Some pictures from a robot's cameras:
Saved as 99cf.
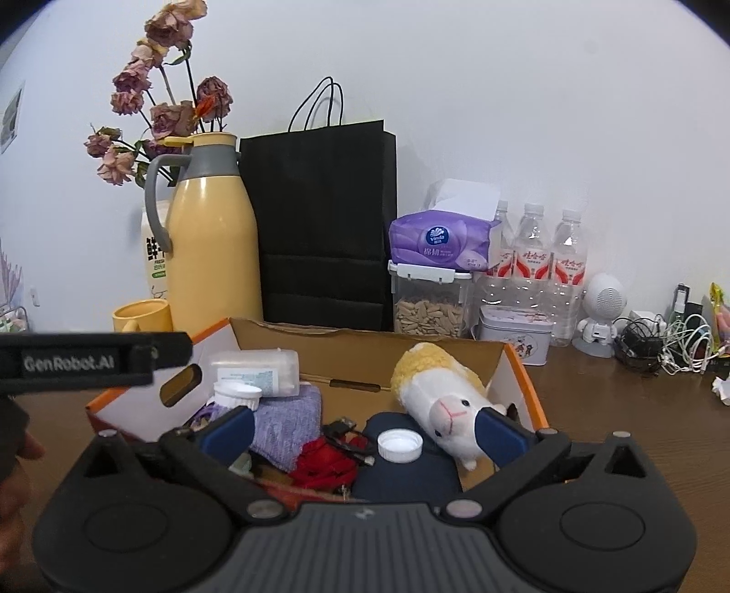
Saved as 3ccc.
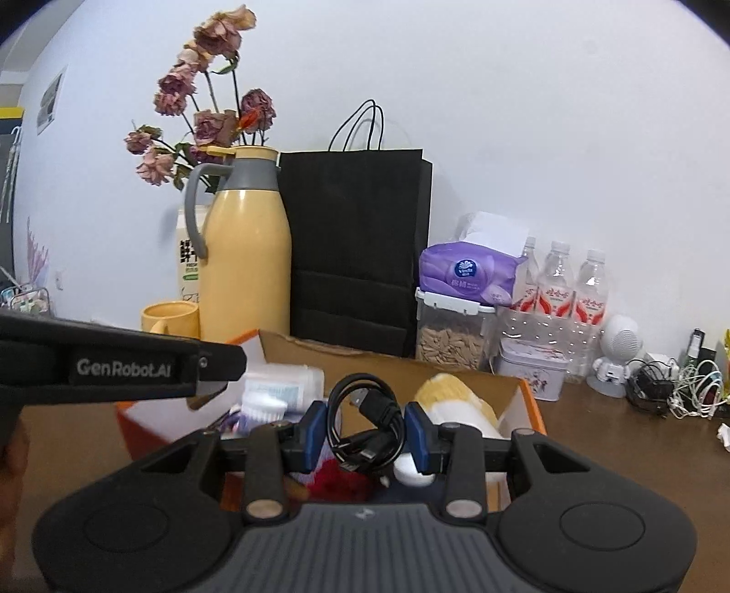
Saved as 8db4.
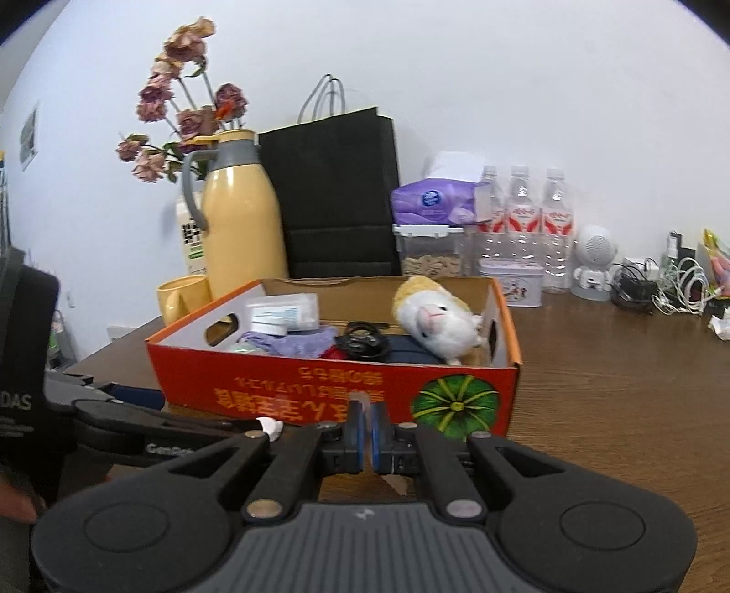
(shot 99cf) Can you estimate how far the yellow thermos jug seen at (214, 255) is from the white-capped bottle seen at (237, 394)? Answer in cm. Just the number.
22.1
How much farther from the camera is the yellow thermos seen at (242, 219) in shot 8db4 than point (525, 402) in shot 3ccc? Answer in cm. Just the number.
16.8
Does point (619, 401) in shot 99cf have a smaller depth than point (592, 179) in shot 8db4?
yes
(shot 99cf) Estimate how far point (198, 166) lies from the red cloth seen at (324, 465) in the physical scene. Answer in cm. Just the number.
38.5
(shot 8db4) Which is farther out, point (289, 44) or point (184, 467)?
point (289, 44)
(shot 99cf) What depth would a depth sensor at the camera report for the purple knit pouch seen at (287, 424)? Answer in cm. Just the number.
26.4
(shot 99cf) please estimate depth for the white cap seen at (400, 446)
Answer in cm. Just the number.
21.5
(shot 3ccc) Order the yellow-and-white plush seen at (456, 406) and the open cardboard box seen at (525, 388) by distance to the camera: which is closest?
yellow-and-white plush
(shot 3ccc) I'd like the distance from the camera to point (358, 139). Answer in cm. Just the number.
55.4
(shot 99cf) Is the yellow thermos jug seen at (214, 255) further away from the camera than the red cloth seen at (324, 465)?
yes
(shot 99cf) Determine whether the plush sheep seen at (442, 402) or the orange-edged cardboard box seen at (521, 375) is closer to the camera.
plush sheep
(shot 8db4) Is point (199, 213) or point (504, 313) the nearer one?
point (504, 313)
